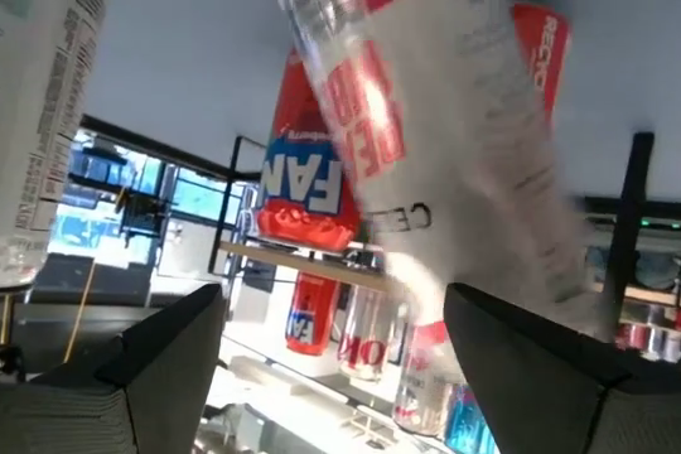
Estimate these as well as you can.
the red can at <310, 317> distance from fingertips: 0.409 m
